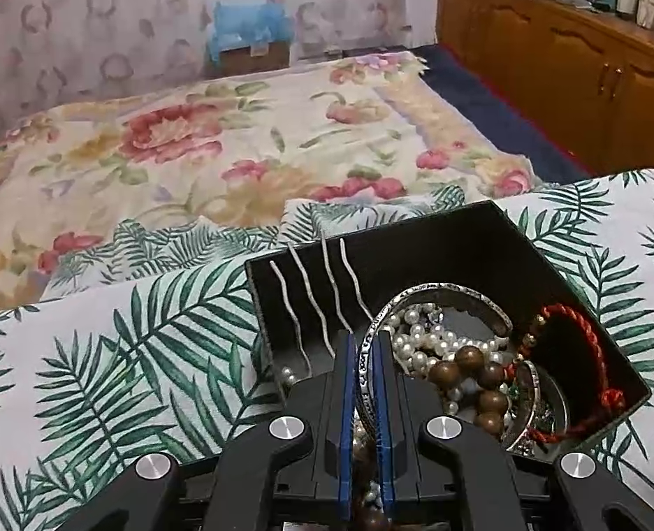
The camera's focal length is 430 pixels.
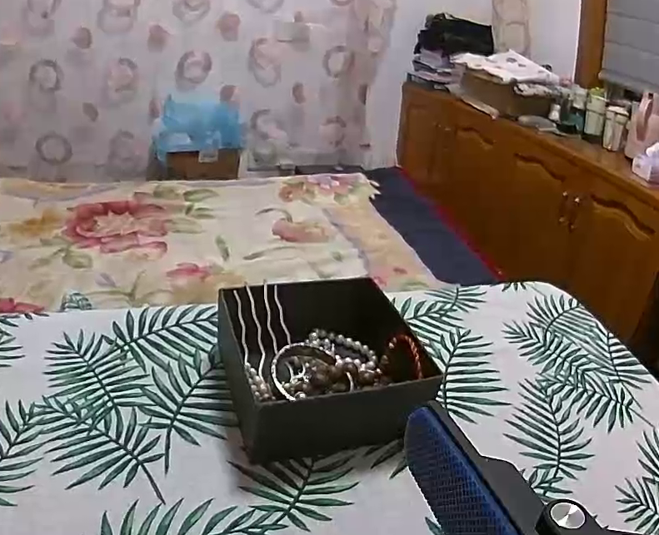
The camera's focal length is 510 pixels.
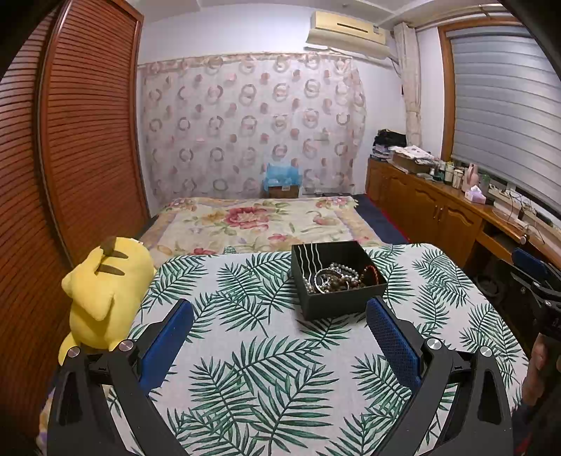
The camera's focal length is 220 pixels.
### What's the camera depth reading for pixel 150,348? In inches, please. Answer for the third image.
2.6 inches.

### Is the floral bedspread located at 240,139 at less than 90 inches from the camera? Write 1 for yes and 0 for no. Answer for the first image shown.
1

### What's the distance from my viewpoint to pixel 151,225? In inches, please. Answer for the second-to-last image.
47.8 inches.

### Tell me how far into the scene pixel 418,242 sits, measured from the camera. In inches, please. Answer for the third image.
59.9 inches.

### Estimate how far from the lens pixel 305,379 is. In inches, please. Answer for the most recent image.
8.8 inches.

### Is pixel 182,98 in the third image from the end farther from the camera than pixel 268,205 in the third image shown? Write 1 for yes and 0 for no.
0

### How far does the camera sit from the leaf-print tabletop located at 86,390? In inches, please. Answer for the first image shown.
7.8 inches.

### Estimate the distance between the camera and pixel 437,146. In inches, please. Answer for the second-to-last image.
86.8 inches.

